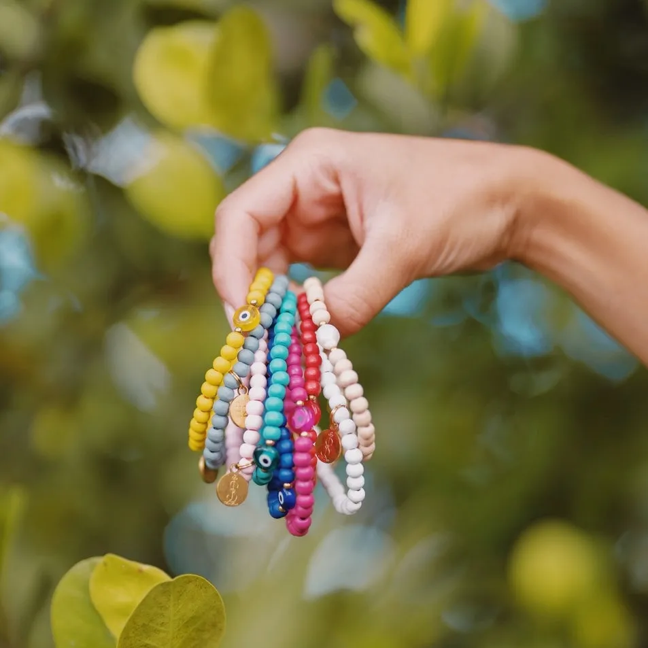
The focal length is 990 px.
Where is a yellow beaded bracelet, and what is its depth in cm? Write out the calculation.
Location: (227, 357)
Opposite edges: (189, 446), (266, 268)
Apparent size = √((266 − 189)² + (446 − 268)²) = 194 px
True size ≈ 6.8 cm
Distance = focal length × true size ÷ apparent size = 990 × 6.8 ÷ 194 = 34.7 cm
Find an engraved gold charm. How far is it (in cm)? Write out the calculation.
Location: (232, 488)
Opposite edges: (230, 506), (234, 466)
Apparent size = √((234 − 230)² + (506 − 466)²) = 40 px
True size ≈ 1.4 cm
Distance = focal length × true size ÷ apparent size = 990 × 1.4 ÷ 40 = 34.6 cm
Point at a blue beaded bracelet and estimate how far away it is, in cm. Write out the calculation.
Location: (275, 392)
Opposite edges: (263, 485), (289, 290)
Apparent size = √((289 − 263)² + (485 − 290)²) = 197 px
True size ≈ 6.8 cm
Distance = focal length × true size ÷ apparent size = 990 × 6.8 ÷ 197 = 34.2 cm
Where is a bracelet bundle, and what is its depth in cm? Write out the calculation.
Location: (283, 406)
Opposite edges: (268, 270), (295, 535)
Apparent size = √((295 − 268)² + (535 − 270)²) = 266 px
True size ≈ 9.5 cm
Distance = focal length × true size ÷ apparent size = 990 × 9.5 ÷ 266 = 35.4 cm
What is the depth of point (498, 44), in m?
0.460
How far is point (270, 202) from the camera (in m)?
0.394
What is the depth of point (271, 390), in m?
0.343
